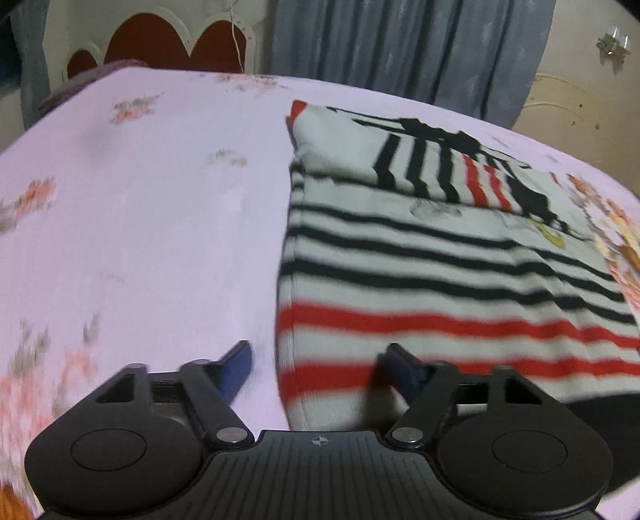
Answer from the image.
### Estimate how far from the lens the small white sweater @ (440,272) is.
0.208 m

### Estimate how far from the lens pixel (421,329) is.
0.173 m

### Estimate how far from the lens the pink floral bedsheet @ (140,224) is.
0.202 m

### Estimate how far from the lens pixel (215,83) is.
0.463 m

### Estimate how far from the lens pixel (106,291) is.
0.159 m

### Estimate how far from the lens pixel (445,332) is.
0.174 m

